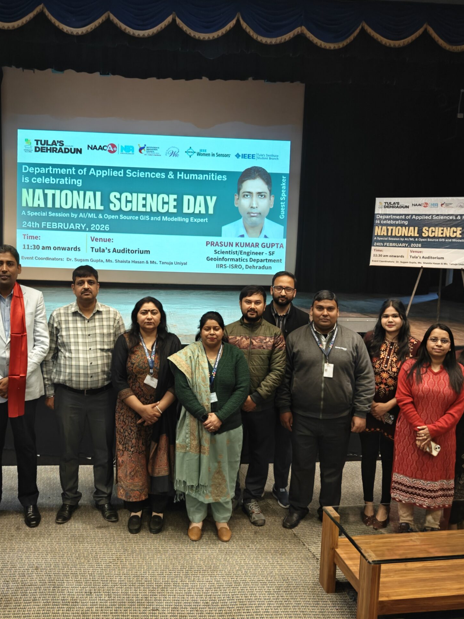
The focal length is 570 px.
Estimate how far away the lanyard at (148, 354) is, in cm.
377.1
